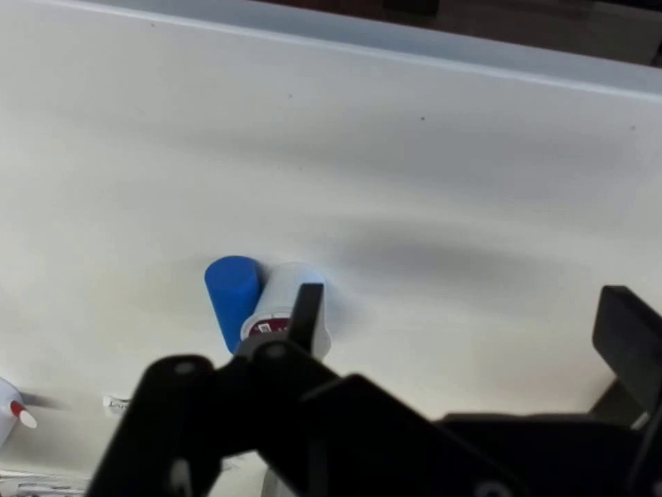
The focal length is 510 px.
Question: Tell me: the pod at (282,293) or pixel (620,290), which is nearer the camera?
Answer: Pixel (620,290), I think.

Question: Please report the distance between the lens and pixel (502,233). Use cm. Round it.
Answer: I'd say 29cm.

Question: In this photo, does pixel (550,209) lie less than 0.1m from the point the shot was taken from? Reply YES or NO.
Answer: NO.

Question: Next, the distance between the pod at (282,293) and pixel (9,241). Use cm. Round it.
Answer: That's roughly 18cm.

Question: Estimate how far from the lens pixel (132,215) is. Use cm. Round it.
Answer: Roughly 31cm.

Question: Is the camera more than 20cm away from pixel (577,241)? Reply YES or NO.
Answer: YES.

